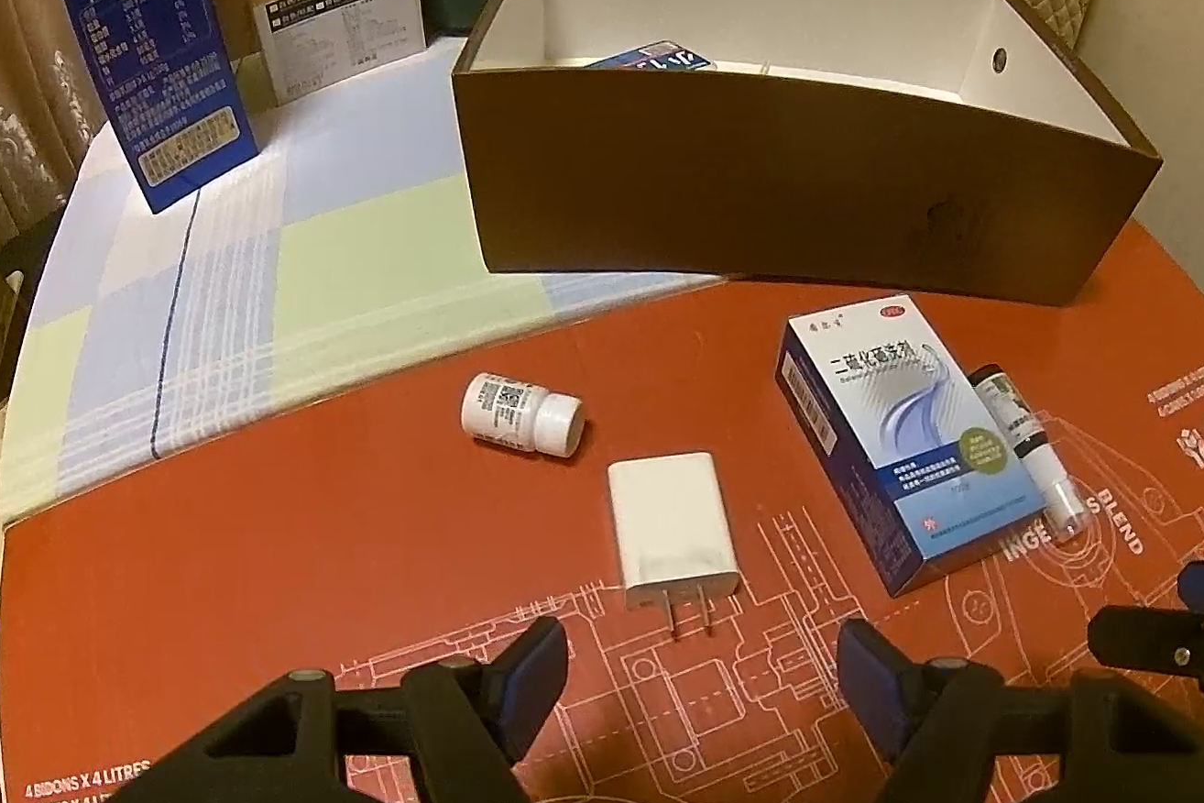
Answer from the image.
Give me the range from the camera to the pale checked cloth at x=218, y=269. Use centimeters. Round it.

approximately 32 cm

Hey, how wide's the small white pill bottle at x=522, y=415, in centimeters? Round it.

approximately 3 cm

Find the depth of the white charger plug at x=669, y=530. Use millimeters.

approximately 246 mm

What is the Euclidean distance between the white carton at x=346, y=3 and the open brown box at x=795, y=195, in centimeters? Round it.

approximately 39 cm

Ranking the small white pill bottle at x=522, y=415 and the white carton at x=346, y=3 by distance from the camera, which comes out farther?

the white carton

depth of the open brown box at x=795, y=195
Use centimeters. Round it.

approximately 30 cm

